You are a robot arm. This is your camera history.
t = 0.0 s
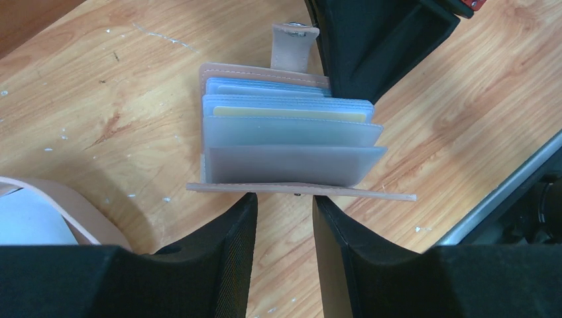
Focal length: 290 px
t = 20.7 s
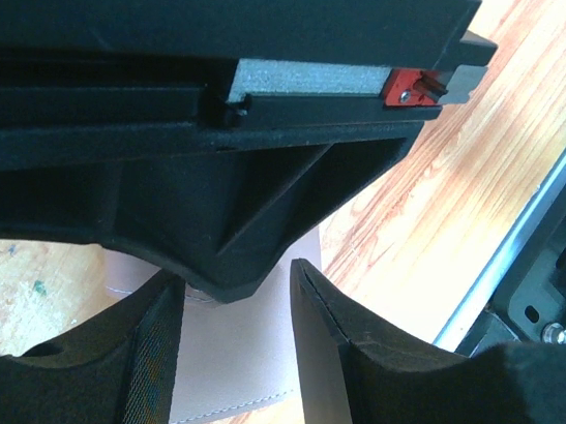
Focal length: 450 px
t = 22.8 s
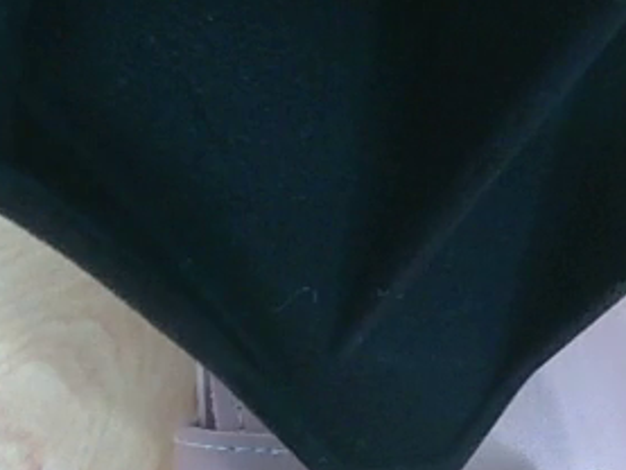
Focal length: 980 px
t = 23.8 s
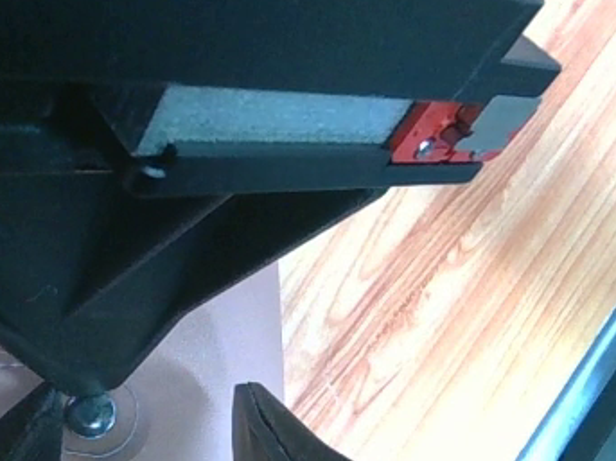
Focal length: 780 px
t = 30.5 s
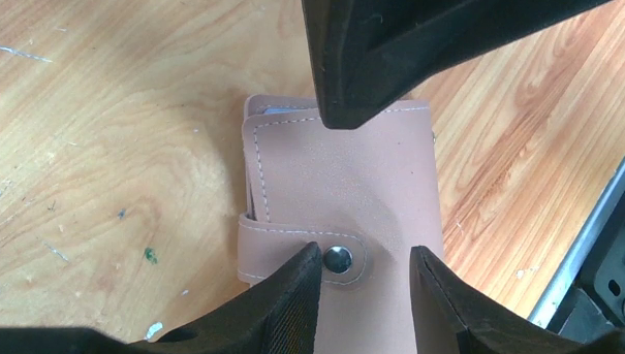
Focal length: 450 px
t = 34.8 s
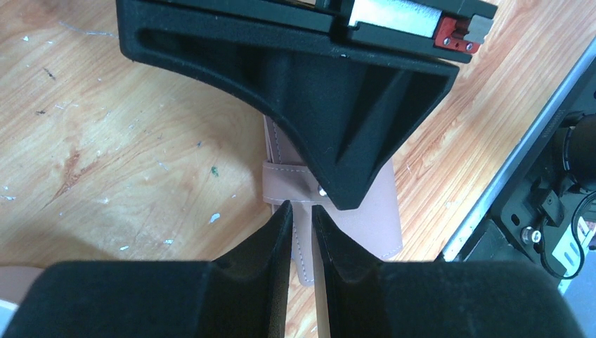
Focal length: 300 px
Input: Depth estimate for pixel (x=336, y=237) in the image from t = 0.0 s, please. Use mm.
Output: 86 millimetres
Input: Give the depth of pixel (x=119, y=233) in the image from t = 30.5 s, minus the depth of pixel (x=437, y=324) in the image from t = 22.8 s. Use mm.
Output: 56 millimetres
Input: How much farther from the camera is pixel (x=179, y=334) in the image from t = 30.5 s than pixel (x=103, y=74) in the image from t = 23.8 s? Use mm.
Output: 29 millimetres
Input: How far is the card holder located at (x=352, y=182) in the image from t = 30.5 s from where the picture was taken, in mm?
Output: 159 millimetres
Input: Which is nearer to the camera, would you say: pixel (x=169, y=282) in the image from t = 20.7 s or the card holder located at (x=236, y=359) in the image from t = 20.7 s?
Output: pixel (x=169, y=282) in the image from t = 20.7 s
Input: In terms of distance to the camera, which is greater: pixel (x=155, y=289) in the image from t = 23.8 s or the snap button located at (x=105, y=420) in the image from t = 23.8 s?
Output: the snap button located at (x=105, y=420) in the image from t = 23.8 s
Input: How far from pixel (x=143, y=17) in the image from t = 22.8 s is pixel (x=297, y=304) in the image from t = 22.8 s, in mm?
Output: 31 millimetres
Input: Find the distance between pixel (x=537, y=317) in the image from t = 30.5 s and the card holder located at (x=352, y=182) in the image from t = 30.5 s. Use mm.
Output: 133 millimetres
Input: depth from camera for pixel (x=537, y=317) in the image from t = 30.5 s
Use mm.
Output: 212 millimetres
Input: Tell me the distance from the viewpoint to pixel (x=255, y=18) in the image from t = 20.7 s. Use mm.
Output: 43 millimetres
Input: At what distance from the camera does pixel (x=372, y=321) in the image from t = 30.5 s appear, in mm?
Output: 161 millimetres
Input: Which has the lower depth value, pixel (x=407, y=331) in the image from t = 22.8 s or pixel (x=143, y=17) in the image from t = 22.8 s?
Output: pixel (x=143, y=17) in the image from t = 22.8 s
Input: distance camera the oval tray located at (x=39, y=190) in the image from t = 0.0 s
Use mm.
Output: 132 millimetres
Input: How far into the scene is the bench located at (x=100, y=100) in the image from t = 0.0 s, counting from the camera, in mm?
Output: 179 millimetres
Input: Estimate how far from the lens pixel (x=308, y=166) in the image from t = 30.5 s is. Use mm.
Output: 155 millimetres
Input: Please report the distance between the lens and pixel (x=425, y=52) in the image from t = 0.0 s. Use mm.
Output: 141 millimetres
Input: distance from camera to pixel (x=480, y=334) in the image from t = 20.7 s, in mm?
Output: 234 millimetres
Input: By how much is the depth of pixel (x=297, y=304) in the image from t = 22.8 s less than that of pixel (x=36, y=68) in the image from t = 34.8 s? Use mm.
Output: 47 millimetres
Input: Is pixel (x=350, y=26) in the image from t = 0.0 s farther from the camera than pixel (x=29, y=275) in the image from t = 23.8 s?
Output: yes
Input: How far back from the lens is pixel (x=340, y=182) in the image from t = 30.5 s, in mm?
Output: 158 millimetres
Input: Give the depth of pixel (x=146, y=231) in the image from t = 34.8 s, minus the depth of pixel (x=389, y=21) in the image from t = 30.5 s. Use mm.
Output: 74 millimetres
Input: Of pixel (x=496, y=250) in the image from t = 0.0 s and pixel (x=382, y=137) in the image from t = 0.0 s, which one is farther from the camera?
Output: pixel (x=382, y=137) in the image from t = 0.0 s
